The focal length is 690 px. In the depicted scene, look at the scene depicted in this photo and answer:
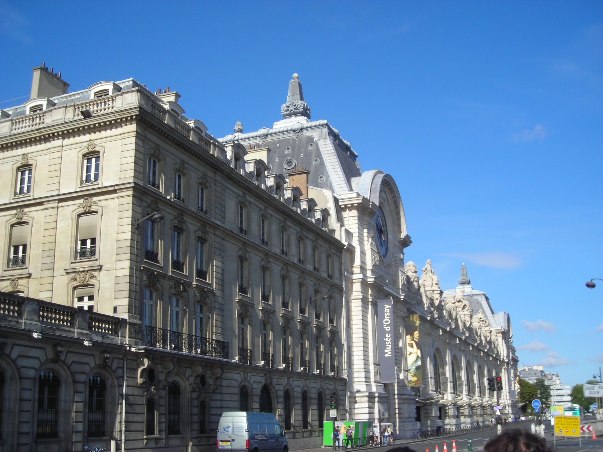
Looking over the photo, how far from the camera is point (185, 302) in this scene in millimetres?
32562

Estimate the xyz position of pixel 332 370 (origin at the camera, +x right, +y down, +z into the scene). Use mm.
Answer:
(2241, 10364, 49500)

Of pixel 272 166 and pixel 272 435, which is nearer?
pixel 272 435

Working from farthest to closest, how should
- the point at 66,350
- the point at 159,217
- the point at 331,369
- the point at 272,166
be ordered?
the point at 272,166, the point at 331,369, the point at 159,217, the point at 66,350

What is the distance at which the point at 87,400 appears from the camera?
84.4ft

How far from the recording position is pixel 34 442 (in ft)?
76.1

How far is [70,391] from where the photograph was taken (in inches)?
977

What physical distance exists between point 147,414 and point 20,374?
285 inches

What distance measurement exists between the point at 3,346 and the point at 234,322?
52.2ft

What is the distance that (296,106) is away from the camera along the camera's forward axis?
6956 cm

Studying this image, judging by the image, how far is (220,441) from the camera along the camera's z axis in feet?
99.7

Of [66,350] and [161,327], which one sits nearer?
[66,350]

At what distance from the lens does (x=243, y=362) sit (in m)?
37.1

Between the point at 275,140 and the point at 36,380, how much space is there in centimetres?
4502

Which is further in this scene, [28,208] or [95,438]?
[28,208]

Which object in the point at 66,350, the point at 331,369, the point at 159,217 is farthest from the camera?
the point at 331,369

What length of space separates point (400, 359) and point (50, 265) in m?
38.5

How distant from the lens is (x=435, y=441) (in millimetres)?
56000

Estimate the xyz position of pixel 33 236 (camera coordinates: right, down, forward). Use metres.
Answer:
(-12.15, 0.49, 31.34)

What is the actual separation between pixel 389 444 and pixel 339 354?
723 centimetres

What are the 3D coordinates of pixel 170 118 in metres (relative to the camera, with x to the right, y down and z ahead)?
(-6.26, -5.16, 33.19)

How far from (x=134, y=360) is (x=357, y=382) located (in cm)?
2781

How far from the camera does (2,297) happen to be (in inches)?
877
